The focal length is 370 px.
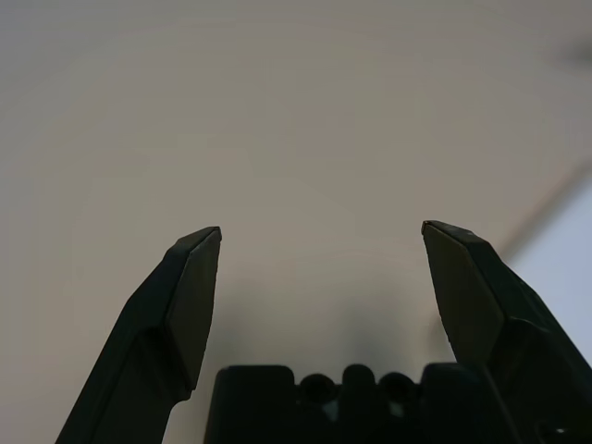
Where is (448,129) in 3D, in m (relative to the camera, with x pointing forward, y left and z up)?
(0.273, -0.114, 0.071)

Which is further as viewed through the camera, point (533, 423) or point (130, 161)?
point (130, 161)

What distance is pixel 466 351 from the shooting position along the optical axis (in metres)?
0.093

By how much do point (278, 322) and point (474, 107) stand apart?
23.2 cm

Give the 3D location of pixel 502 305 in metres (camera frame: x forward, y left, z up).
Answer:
(0.079, -0.045, -0.018)

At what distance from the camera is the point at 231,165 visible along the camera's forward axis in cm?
24.9

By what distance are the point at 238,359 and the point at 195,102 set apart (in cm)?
20.9

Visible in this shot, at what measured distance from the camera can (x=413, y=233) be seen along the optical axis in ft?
0.702

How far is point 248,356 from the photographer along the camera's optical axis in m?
0.171

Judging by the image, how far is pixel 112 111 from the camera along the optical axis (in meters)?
0.288

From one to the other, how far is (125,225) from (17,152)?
0.117 metres

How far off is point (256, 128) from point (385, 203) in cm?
11.2

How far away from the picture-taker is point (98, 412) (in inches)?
2.43

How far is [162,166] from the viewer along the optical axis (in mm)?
249

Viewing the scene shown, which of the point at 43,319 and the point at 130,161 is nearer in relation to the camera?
the point at 43,319

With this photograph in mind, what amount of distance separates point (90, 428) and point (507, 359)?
0.082 meters

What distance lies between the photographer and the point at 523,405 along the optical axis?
76mm

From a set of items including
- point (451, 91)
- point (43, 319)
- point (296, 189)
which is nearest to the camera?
point (43, 319)

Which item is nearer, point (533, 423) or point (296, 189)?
point (533, 423)

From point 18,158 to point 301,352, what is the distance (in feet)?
0.783

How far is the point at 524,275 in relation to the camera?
192 mm

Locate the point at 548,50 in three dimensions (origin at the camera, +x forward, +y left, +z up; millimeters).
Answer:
(339, -235, 162)

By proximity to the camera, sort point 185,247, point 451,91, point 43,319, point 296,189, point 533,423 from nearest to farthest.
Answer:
point 533,423 → point 185,247 → point 43,319 → point 296,189 → point 451,91
